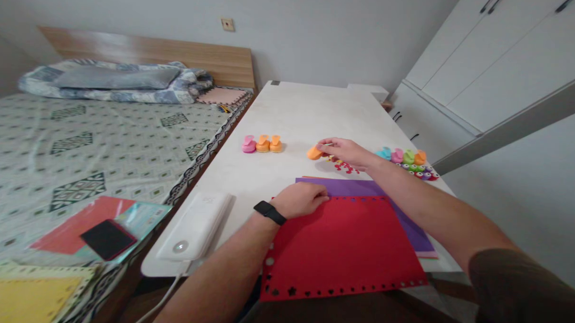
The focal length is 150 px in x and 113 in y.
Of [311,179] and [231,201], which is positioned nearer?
[231,201]

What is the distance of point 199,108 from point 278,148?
109.9cm

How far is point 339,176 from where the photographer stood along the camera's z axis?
0.420 metres

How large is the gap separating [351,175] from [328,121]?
34.9 centimetres

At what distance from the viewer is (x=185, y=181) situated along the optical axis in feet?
2.564

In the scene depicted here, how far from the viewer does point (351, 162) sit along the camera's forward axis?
0.969ft

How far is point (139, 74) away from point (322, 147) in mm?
1778

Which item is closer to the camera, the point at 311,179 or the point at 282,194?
the point at 282,194

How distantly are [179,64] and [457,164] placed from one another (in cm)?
246.2

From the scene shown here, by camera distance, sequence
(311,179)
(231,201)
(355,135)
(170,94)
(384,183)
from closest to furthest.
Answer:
(384,183), (231,201), (311,179), (355,135), (170,94)

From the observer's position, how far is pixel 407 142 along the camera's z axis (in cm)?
53.0

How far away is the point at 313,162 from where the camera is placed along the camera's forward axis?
1.500 ft

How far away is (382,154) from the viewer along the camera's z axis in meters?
0.446

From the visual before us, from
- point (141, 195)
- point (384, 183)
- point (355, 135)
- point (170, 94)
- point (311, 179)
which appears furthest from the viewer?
point (170, 94)

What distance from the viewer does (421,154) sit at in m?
0.432

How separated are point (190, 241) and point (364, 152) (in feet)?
1.292

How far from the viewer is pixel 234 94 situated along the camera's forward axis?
1.351 metres

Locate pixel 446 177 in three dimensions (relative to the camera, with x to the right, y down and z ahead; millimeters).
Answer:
(792, 110, 630)

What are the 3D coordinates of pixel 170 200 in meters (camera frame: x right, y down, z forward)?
(-0.478, 0.211, 0.715)

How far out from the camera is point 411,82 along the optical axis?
113.9cm

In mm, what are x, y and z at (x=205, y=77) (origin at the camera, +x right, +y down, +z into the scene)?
(-747, -1029, 1451)

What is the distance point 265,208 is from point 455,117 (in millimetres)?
1313

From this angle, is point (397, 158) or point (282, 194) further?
point (397, 158)
